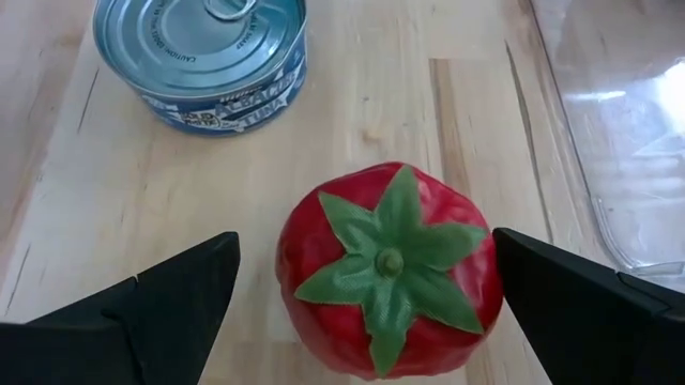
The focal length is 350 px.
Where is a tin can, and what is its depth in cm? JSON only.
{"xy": [201, 59], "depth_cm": 13.9}
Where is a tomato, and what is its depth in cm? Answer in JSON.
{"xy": [387, 271], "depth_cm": 8.1}
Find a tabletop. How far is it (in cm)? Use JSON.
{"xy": [64, 170], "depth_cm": 15.0}
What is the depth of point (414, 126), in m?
0.165
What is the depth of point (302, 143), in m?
0.159
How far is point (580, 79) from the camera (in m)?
0.180
